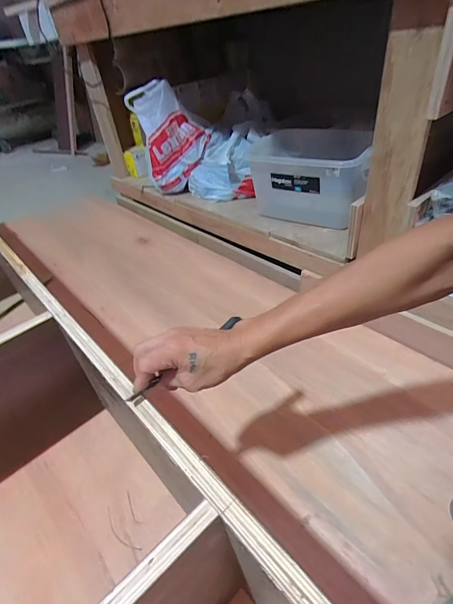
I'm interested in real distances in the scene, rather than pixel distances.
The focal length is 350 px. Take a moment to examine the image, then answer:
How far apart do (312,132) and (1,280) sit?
998 millimetres

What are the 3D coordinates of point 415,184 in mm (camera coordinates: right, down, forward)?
(346, -215, 634)

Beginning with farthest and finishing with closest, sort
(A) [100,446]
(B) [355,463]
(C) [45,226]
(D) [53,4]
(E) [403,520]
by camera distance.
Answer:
(C) [45,226] > (D) [53,4] > (A) [100,446] > (B) [355,463] > (E) [403,520]

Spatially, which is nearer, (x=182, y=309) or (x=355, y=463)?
(x=355, y=463)

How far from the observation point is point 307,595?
261mm

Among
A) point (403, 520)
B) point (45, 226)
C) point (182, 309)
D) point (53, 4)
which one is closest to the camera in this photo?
point (403, 520)

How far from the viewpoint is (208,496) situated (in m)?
0.323

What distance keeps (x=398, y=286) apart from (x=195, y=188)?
98.7cm

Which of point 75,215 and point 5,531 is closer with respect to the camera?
point 5,531

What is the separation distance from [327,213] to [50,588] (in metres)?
0.944

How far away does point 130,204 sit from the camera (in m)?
1.529

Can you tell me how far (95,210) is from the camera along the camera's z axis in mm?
1560

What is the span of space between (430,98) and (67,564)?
2.991ft

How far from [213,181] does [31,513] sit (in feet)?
3.249

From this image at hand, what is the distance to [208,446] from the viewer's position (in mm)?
618

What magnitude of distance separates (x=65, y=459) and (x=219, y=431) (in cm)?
28.9

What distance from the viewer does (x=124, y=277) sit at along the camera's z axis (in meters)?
1.123

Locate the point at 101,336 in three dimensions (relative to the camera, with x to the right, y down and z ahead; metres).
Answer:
(-0.328, 0.092, 0.909)

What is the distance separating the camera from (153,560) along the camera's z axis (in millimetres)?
289

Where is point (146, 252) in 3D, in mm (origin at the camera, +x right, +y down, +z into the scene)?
(-287, -177, 1240)

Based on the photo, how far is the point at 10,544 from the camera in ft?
1.800

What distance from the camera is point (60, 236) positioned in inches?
54.87

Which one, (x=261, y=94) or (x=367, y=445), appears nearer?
(x=367, y=445)
